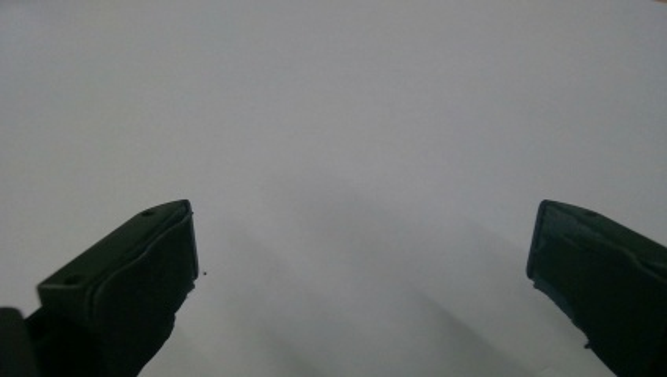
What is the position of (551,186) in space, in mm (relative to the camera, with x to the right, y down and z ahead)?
(91, -1, 142)

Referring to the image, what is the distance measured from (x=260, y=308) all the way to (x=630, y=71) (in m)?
0.242

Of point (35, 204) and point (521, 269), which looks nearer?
point (521, 269)

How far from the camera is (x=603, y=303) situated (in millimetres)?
69

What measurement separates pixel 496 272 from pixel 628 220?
0.062 metres

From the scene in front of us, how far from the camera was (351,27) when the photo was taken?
0.233 m

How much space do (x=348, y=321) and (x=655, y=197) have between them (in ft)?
0.443

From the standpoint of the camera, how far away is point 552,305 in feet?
0.367

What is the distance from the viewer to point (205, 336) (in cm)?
11.0

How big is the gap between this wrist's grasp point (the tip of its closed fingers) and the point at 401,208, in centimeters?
3.4

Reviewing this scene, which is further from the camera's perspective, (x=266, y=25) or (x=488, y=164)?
(x=266, y=25)

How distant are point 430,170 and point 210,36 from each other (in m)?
0.187

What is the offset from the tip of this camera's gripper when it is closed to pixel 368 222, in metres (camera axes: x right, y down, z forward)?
(0.006, 0.007, 0.025)

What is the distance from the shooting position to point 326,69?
0.204m

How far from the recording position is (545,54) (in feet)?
0.694

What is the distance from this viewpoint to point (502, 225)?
0.131 meters

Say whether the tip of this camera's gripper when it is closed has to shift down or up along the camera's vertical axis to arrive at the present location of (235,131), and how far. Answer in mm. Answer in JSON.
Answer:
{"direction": "up", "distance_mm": 36}

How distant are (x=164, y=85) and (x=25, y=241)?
0.110 meters

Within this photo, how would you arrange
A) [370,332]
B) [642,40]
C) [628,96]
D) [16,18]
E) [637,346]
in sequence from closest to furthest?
[637,346] < [370,332] < [628,96] < [642,40] < [16,18]

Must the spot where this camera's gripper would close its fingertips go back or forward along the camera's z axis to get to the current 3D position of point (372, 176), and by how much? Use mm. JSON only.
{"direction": "forward", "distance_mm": 40}

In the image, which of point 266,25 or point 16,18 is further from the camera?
point 16,18

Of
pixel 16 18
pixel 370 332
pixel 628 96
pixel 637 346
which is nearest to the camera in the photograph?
pixel 637 346

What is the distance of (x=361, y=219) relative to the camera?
138 mm

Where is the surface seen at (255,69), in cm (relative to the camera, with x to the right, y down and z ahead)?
(-4.7, -7.2, 20.9)

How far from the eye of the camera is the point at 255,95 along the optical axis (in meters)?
0.194

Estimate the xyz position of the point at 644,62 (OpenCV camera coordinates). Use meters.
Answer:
(0.188, -0.076, 0.205)

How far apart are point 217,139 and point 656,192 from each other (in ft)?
0.644
